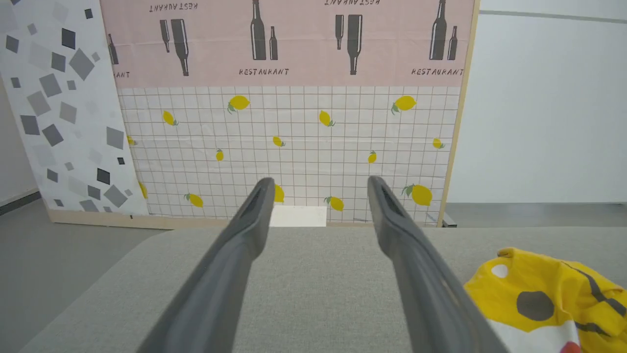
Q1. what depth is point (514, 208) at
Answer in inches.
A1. ~44.6 inches

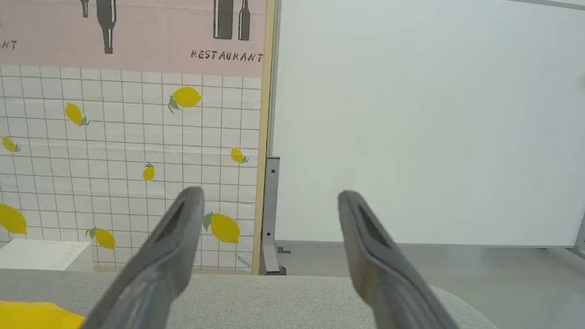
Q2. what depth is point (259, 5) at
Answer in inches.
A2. ~31.2 inches

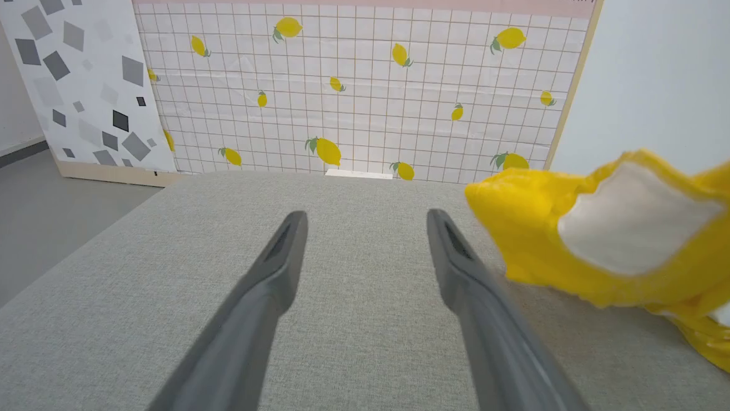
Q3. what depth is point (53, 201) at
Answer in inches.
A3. ~40.2 inches

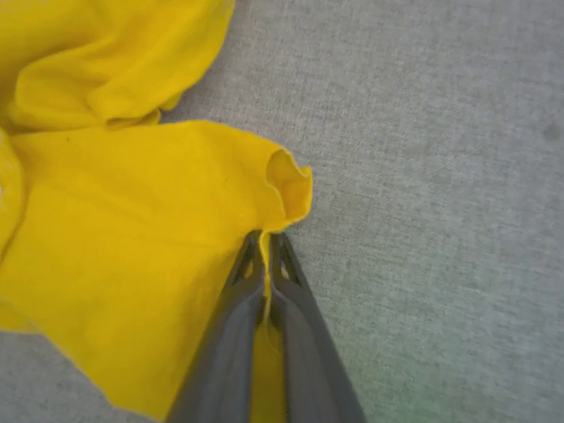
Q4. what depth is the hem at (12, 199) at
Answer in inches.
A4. ~3.3 inches

